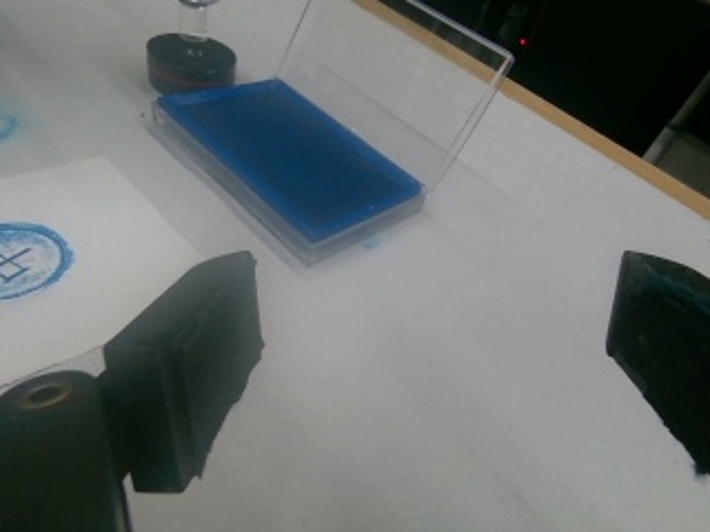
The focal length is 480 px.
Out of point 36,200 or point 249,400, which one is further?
point 36,200

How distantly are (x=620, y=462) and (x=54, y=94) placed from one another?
33.9 centimetres

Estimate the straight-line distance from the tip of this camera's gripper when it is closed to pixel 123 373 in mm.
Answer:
68

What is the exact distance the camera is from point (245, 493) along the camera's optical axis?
0.15 meters

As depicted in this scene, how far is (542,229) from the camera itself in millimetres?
297

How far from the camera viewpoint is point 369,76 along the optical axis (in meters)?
0.29

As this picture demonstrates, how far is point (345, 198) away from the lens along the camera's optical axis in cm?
24.8

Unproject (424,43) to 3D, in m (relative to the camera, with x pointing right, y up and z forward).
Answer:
(0.039, 0.124, 0.264)

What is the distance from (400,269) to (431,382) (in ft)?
0.21

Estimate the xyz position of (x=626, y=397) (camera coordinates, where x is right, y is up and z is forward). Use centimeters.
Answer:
(12.6, -6.1, 21.3)

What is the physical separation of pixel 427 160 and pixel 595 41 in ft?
5.44

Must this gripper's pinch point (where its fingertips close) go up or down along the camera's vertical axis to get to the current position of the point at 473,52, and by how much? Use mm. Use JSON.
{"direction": "up", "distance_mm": 119}

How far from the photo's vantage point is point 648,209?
35.0 cm

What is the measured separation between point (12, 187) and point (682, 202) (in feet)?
1.58

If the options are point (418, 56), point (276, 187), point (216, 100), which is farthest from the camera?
point (216, 100)

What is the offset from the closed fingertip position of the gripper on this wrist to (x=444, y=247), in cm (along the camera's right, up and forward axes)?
(3.1, 1.7, 15.0)

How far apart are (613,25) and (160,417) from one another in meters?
1.87

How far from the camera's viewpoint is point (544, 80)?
1.75 metres

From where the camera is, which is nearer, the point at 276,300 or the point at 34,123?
the point at 276,300

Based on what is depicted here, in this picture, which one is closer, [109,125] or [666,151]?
[109,125]

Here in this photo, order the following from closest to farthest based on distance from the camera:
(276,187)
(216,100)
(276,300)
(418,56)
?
(276,300), (276,187), (418,56), (216,100)

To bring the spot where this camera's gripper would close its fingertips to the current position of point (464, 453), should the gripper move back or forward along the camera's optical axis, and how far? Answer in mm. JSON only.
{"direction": "forward", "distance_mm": 66}

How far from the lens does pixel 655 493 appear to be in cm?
18.1

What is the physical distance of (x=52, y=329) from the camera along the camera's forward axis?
0.589 ft

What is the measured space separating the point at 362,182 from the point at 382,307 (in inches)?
3.02

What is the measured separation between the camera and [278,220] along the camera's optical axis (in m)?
0.23

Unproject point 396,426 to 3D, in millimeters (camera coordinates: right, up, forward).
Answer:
(16, -60, 179)
